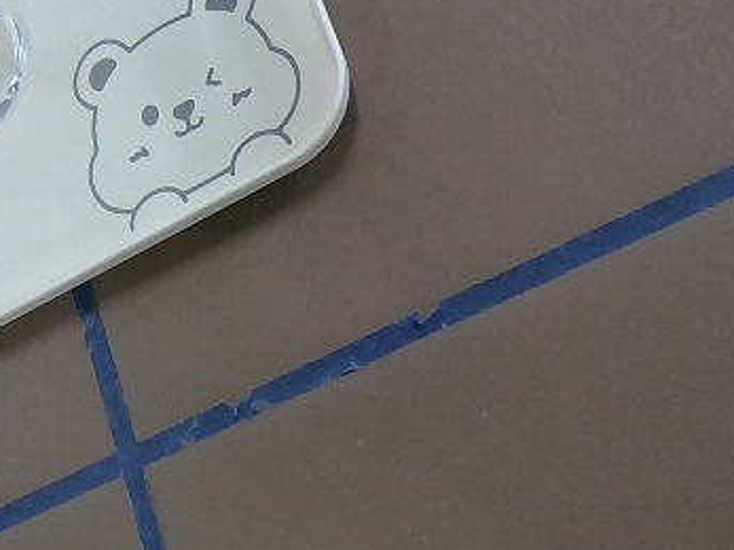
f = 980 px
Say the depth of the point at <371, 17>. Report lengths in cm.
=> 38.3 centimetres.
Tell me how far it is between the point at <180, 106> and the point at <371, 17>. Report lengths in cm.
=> 8.7 centimetres.
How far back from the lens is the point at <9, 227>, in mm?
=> 428 millimetres.
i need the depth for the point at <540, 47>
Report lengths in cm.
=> 35.4 centimetres.
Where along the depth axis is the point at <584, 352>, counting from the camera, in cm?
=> 32.6 centimetres.
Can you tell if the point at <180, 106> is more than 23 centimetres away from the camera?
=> Yes.
